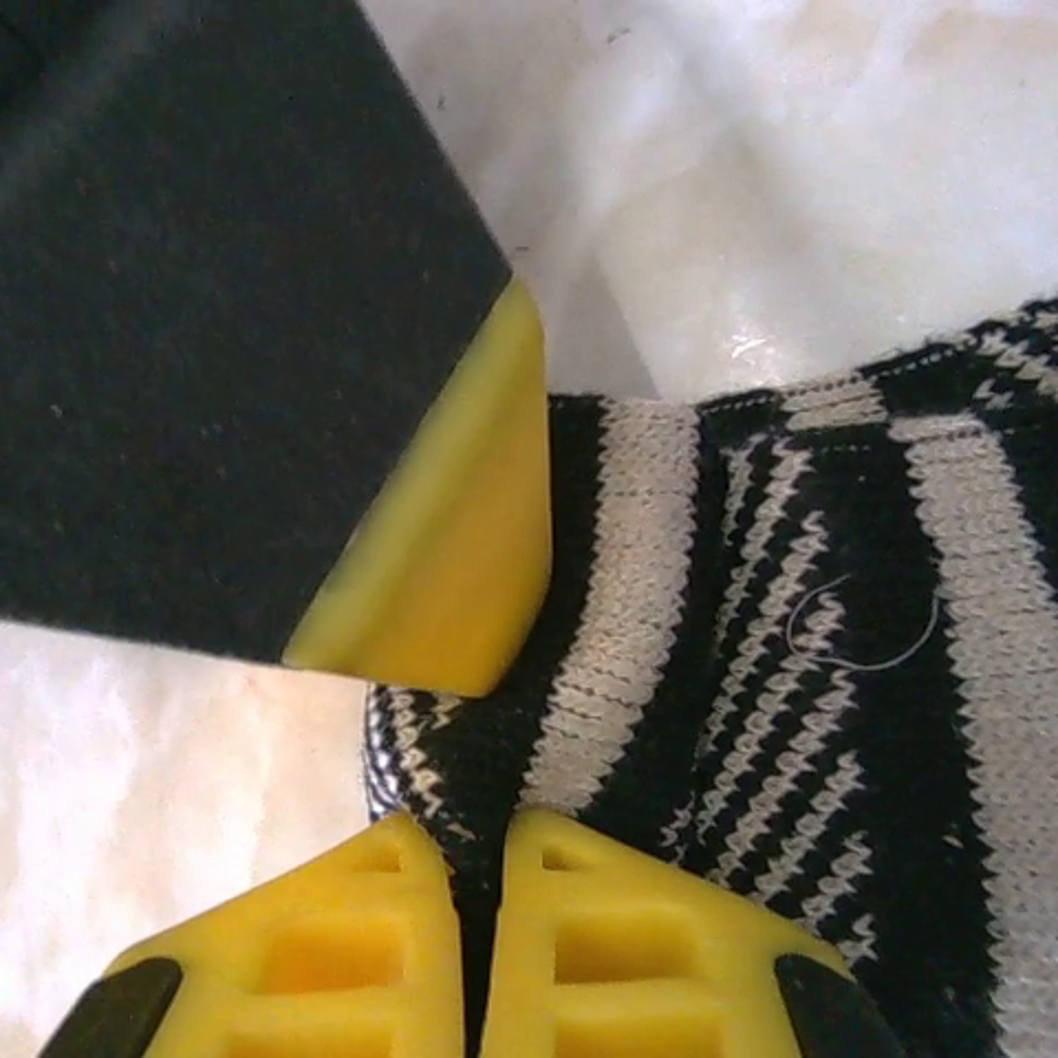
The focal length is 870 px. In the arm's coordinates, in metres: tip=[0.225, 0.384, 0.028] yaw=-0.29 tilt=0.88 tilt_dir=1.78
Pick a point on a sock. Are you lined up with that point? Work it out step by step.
Sock: pixel (838, 666)
Where the gripper would land if it went straight down: (531, 856)
Gap right in the picture ≈ 0.039 m
Gap up in the picture ≈ 0.021 m
Picture right, in the arm's axes = (cos(yaw), sin(yaw)) = (cos(-0.29), sin(-0.29)) = (0.958, -0.286)
Picture up, in the arm's axes = (-sin(yaw), cos(yaw)) = (0.286, 0.958)
Move = gap right * picture right + gap up * picture up = 0.039 * (0.958, -0.286) + 0.021 * (0.286, 0.958) = (0.043, 0.009) m
Goal = tip + move = (0.225, 0.384) + (0.043, 0.009) = (0.268, 0.393) m
Distance to move = sqrt(0.043^2 + 0.009^2) = 0.044 m
Lined up (within 0.02 m)? 0.044 >= 0.02, so no
